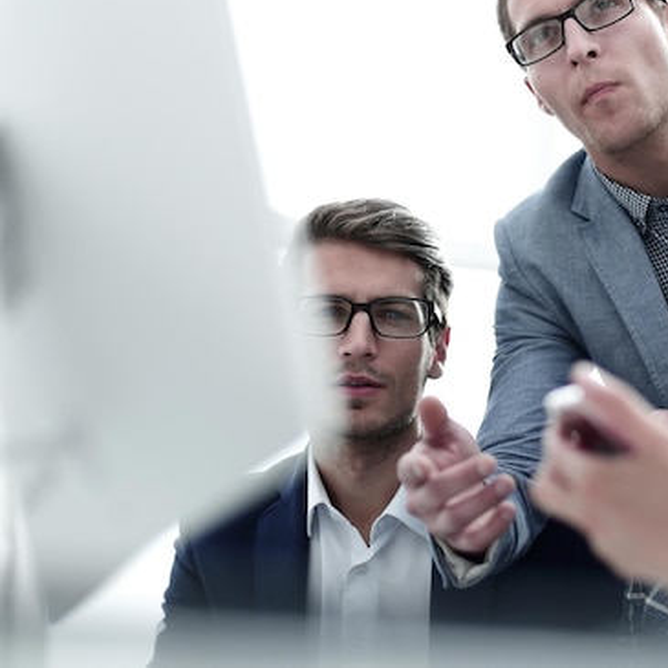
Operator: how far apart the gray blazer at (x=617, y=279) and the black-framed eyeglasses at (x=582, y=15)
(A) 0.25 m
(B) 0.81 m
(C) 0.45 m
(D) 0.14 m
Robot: A
